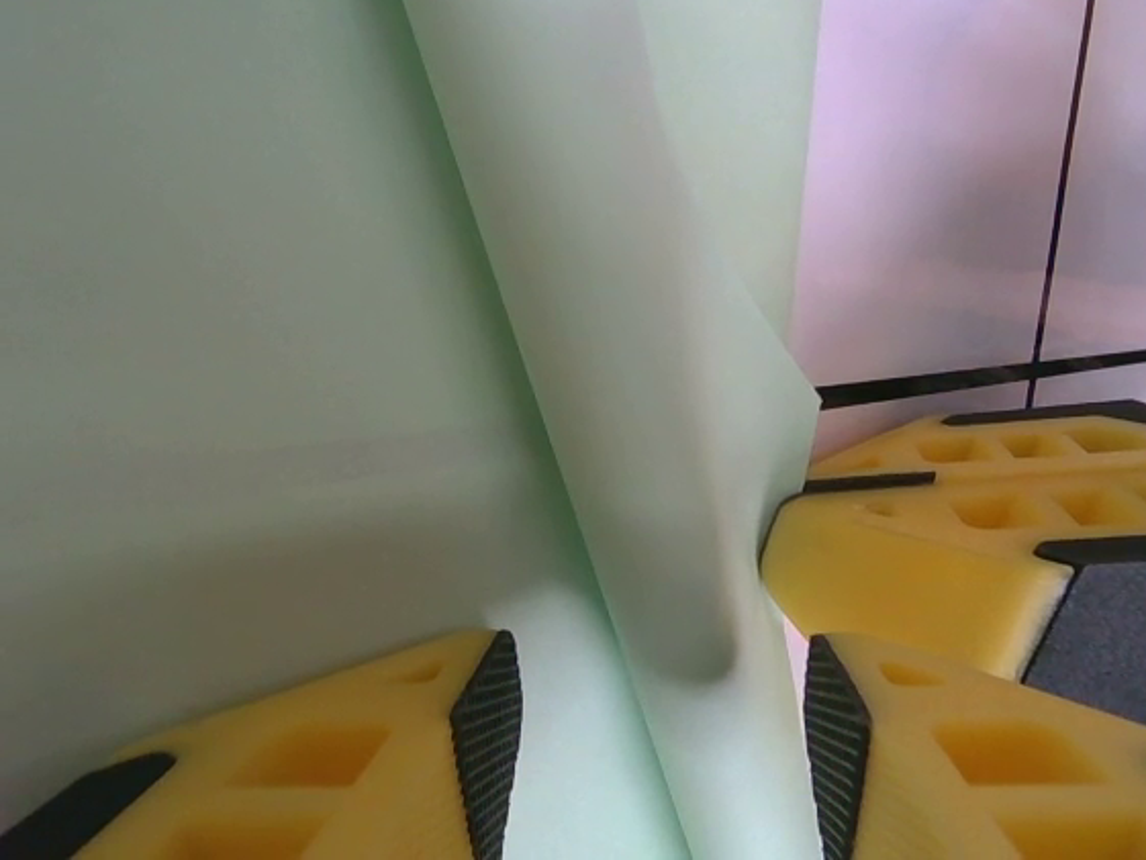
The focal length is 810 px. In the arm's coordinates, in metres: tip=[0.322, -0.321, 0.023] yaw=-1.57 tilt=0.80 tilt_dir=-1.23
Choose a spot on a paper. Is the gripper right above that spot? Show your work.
Paper: at (246, 287)
Going straight down, the gripper lands at: (584, 623)
Gap right in the image ≈ -0.036 m
Gap up in the image ≈ 0.046 m
Image right, in the arm's axes = (cos(yaw), sin(yaw)) = (cos(-1.57), sin(-1.57)) = (0.001, -1.000)
Image up, in the arm's axes = (-sin(yaw), cos(yaw)) = (1.000, 0.001)
Move = gap right × image right + gap up × image up = -0.036 × (0.001, -1.000) + 0.046 × (1.000, 0.001) = (0.046, 0.036) m
Target = tip + move = (0.322, -0.321) + (0.046, 0.036) = (0.368, -0.285) m
Length of the move = √(0.046² + 0.036²) = 0.058 m
Lined up (within 0.02 m)? 0.058 ≥ 0.02, so no
